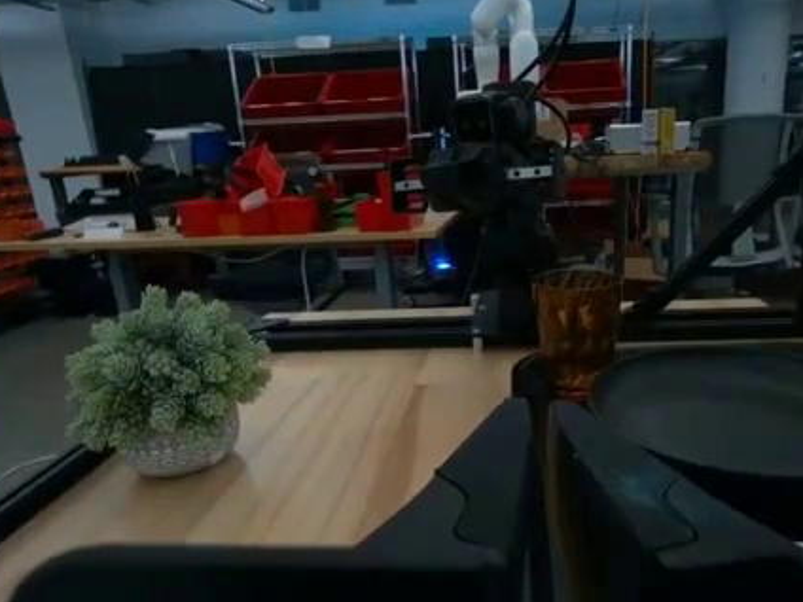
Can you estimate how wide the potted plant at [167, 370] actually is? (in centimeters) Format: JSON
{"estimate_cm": 11.6}
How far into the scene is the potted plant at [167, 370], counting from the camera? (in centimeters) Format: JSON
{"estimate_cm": 44.0}
